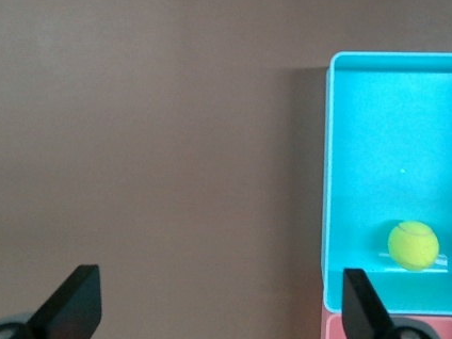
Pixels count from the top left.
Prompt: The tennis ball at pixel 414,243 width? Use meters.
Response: 0.064 m

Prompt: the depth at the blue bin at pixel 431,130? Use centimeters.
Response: 58.4 cm

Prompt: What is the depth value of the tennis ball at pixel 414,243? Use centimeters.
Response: 54.6 cm

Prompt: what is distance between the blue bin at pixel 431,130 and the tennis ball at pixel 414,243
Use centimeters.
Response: 16.0 cm

